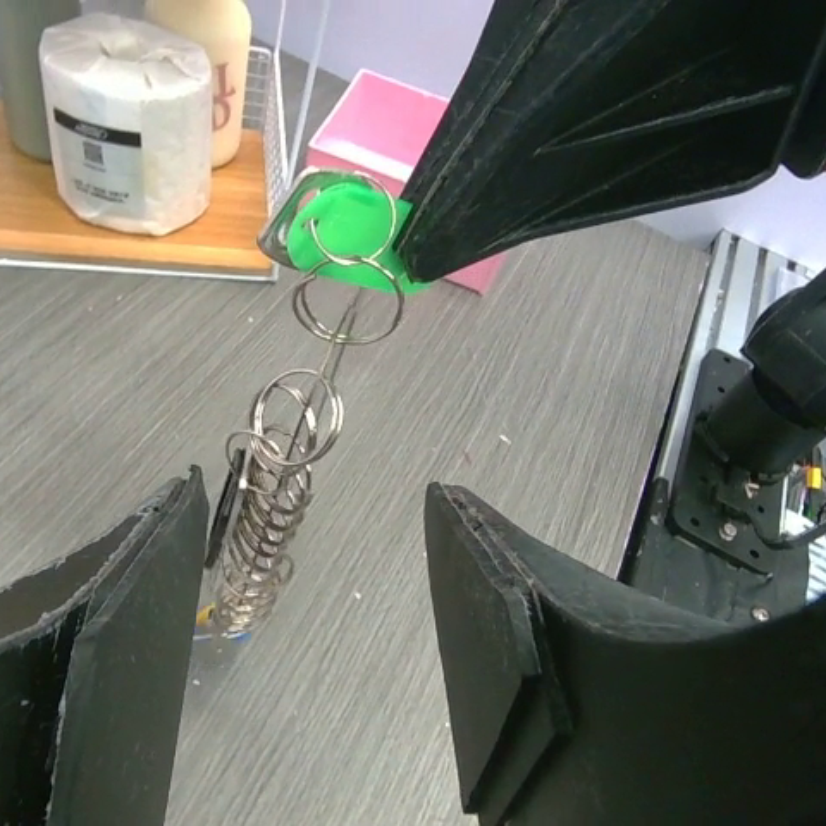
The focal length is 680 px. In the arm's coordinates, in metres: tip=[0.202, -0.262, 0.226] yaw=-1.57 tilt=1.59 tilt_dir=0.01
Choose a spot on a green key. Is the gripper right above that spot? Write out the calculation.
Green key: at (343, 226)
Going straight down, the gripper lands at: (246, 753)
Offset right in the image ≈ -0.003 m
Offset up in the image ≈ 0.038 m
Image right, in the arm's axes = (cos(yaw), sin(yaw)) = (cos(-1.57), sin(-1.57)) = (0.001, -1.000)
Image up, in the arm's axes = (-sin(yaw), cos(yaw)) = (1.000, 0.001)
Move = offset right * image right + offset up * image up = -0.003 * (0.001, -1.000) + 0.038 * (1.000, 0.001) = (0.038, 0.003) m
New position = tip + move = (0.202, -0.262) + (0.038, 0.003) = (0.240, -0.259) m
Distance to move = sqrt(0.038^2 + 0.003^2) = 0.038 m
Lined up (within 0.02 m)? 0.038 >= 0.02, so no
